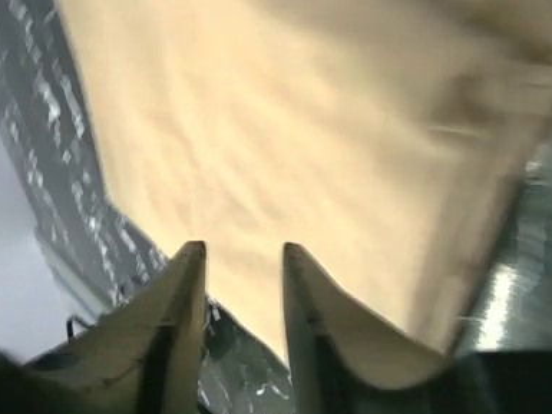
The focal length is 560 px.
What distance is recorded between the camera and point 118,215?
0.491m

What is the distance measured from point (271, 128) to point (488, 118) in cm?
8.9

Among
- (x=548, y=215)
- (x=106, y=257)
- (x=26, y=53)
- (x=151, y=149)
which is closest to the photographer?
(x=548, y=215)

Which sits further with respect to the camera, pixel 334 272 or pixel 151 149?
pixel 151 149

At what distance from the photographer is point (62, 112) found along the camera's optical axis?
1.527 feet

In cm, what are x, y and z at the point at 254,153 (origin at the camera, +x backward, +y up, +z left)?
(-23.0, 2.2, 0.9)

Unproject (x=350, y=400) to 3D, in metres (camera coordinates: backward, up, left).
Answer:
(-0.052, -0.018, -0.007)

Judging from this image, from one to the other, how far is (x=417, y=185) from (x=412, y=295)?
41 mm

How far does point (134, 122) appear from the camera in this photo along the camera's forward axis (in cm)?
29.7

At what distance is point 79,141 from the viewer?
1.537 feet

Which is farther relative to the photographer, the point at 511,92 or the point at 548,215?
the point at 548,215

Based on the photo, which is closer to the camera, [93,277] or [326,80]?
[326,80]

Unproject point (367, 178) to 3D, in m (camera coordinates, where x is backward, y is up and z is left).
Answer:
(-0.176, 0.009, -0.028)

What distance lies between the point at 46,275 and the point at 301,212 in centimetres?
80.0

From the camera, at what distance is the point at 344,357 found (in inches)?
2.91

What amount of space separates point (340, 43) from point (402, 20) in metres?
0.023

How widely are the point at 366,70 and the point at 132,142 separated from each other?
0.611 feet

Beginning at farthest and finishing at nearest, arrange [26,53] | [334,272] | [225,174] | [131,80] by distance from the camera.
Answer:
[26,53]
[131,80]
[225,174]
[334,272]

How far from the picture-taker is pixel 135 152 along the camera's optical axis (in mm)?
314

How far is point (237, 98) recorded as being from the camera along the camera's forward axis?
0.218 meters

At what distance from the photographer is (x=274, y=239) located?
0.248 m

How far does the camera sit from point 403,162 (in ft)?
0.530

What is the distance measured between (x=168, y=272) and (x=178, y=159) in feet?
0.574
